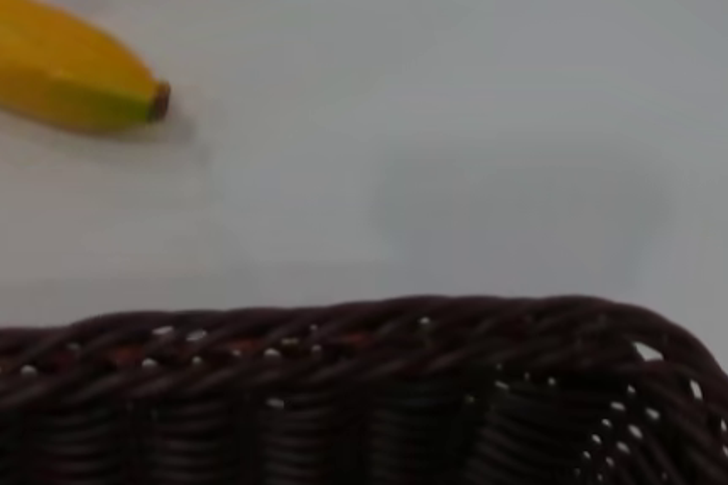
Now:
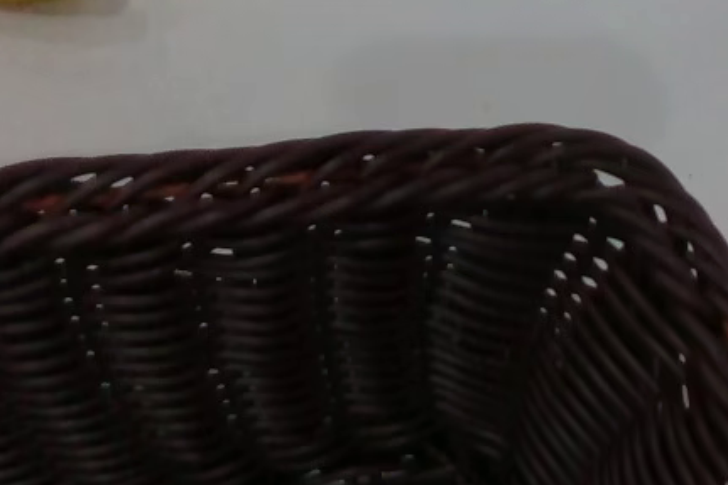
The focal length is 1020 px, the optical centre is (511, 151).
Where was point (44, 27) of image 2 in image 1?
[115, 152]
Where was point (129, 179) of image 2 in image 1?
[202, 334]
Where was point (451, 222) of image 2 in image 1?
[495, 383]
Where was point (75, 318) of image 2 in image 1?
[135, 458]
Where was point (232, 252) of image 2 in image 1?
[284, 404]
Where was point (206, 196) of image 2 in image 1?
[270, 352]
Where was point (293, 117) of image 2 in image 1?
[341, 249]
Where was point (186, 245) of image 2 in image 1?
[245, 397]
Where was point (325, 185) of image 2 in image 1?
[381, 346]
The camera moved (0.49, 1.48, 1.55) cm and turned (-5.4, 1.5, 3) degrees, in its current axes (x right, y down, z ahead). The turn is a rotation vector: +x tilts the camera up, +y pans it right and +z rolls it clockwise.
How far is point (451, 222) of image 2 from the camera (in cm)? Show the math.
In image 1: (495, 383)
Lens distortion: small
With the camera's turn undone = (495, 383) rotated by (5.4, -1.5, -3) degrees = (478, 285)
Parallax in y = 285 − 222 = 63 px
Pixels from centre = 285 − 151 = 134 px
Depth = (focal length × move down − pixels from centre × move ahead) ÷ parallax = (1020 × 1.48 − 134 × 1.55) ÷ 63 = (1509.6 − 207.7) ÷ 63 = 1301.9 ÷ 63 = 20.7 cm
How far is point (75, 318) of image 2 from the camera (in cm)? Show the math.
In image 1: (135, 458)
Lens distortion: small
With the camera's turn undone = (135, 458) rotated by (5.4, -1.5, -3) degrees = (128, 378)
Parallax in y = 378 − 318 = 60 px
Pixels from centre = 378 − 151 = 227 px
Depth = (focal length × move down − pixels from centre × move ahead) ÷ parallax = (1020 × 1.48 − 227 × 1.55) ÷ 60 = (1509.6 − 351.85) ÷ 60 = 1157.75 ÷ 60 = 19.3 cm
